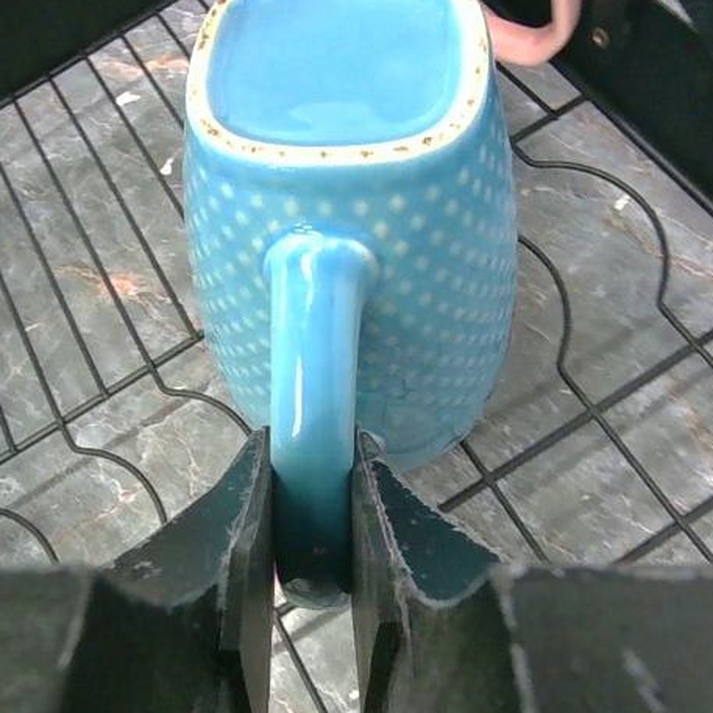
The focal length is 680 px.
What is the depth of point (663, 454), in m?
0.204
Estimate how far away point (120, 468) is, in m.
0.238
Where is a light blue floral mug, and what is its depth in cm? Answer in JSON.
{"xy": [350, 170], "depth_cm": 10.8}
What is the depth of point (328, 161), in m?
0.108
